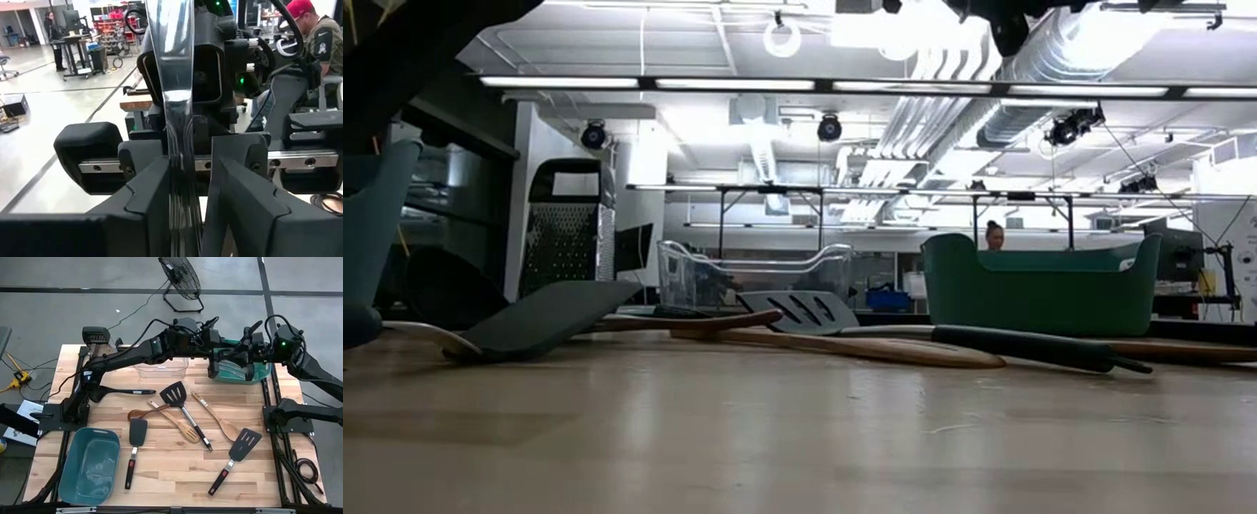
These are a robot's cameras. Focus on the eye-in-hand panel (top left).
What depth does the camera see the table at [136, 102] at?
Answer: 1.57 m.
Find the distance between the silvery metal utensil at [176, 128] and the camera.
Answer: 0.11 m.
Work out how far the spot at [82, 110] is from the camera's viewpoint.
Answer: 3.84 m.
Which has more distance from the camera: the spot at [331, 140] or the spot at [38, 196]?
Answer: The spot at [38, 196].
